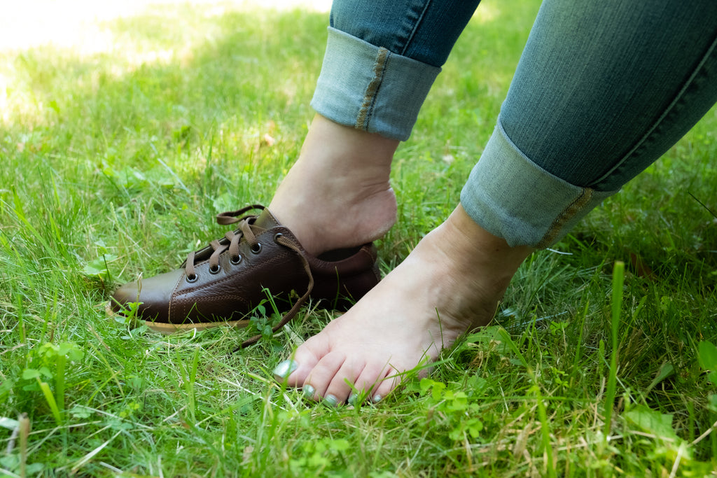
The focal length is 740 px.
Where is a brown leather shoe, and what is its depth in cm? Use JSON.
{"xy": [249, 278], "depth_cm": 72.2}
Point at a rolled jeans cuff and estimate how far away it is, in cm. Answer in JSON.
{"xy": [524, 197], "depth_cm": 57.4}
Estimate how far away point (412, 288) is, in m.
0.674
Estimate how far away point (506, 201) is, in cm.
58.3
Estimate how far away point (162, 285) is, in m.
0.722
